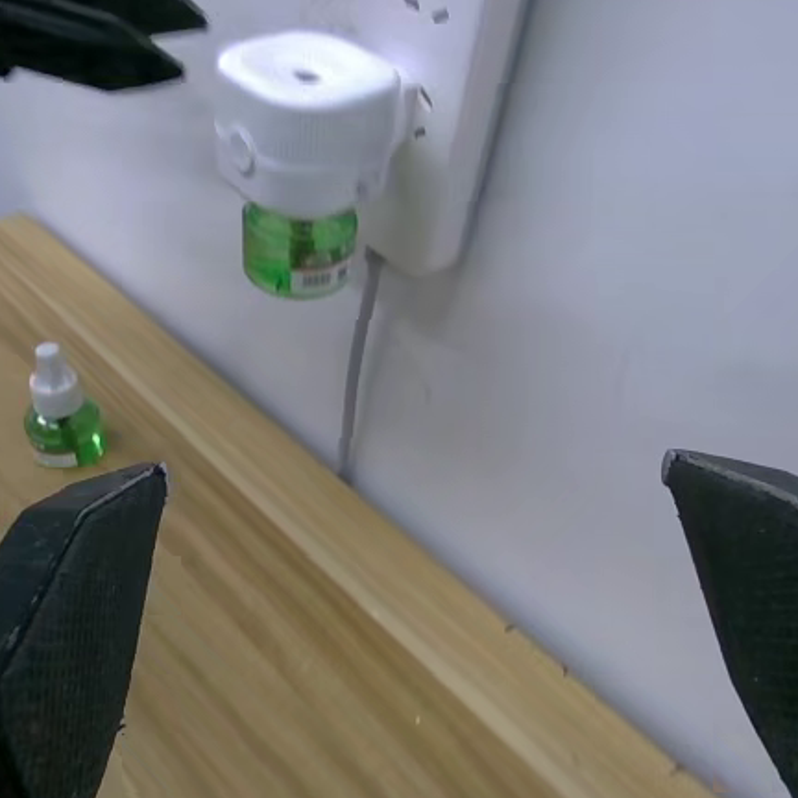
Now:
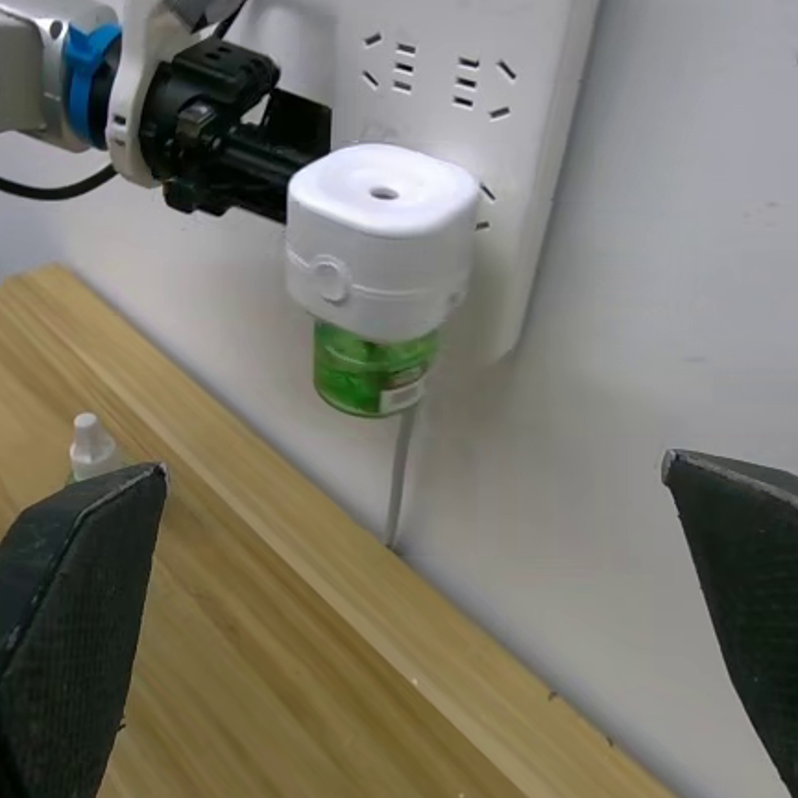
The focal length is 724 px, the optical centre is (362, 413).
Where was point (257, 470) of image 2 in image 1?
[219, 408]
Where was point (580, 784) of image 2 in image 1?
[530, 705]
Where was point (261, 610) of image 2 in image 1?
[218, 541]
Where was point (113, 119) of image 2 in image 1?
moved
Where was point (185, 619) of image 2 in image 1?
hidden
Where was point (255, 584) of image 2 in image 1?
[213, 517]
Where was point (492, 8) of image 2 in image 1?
out of view
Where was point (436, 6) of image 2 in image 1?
out of view
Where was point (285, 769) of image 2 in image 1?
[238, 690]
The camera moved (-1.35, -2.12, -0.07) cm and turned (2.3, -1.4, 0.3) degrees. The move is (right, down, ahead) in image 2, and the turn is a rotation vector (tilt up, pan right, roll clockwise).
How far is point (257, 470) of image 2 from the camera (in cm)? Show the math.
Match in image 1: (219, 408)
Lens distortion: small
Without the rotation = (219, 408) rotated by (-2.3, 1.4, -0.3) degrees = (237, 438)
Disparity in y = 438 − 470 = -32 px
Pixels from centre = 438 − 413 = 25 px
Depth = (focal length × move down − pixels from centre × move ahead) ÷ disparity = (724 × (-2.12) − 25 × (-0.07)) ÷ (-32) = (-1534.88 − (-1.75)) ÷ (-32) = -1533.13 ÷ (-32) = 47.9 cm
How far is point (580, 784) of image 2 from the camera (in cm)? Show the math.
Match in image 1: (530, 705)
Lens distortion: small
Without the rotation = (530, 705) rotated by (-2.3, 1.4, -0.3) degrees = (553, 740)
Disparity in y = 740 − 784 = -44 px
Pixels from centre = 740 − 413 = 327 px
Depth = (focal length × move down − pixels from centre × move ahead) ÷ disparity = (724 × (-2.12) − 327 × (-0.07)) ÷ (-44) = (-1534.88 − (-22.89)) ÷ (-44) = -1511.99 ÷ (-44) = 34.4 cm
